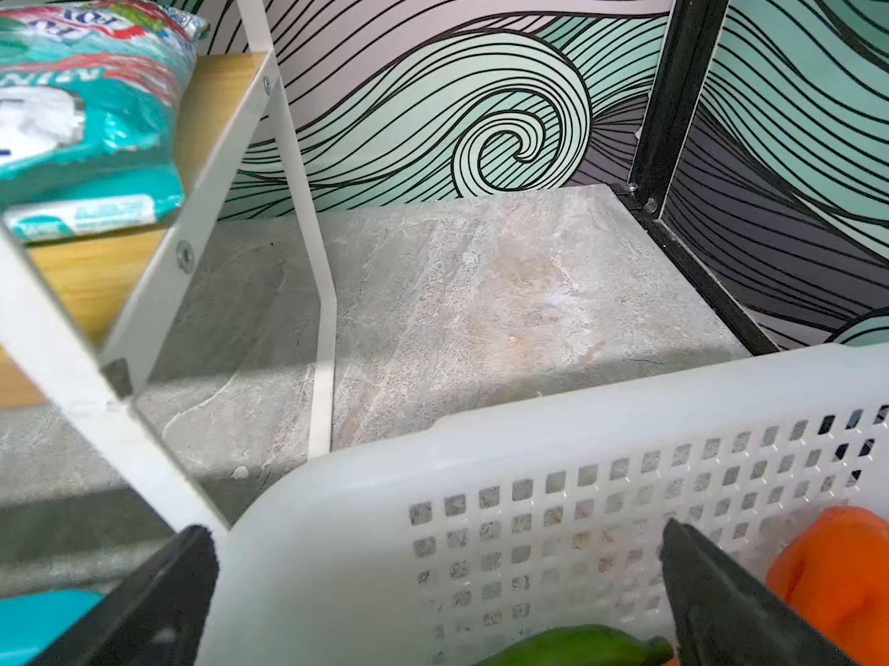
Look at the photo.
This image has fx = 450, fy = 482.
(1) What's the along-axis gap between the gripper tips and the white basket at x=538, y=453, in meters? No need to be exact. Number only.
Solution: 0.03
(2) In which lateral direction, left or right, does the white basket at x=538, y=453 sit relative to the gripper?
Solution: right
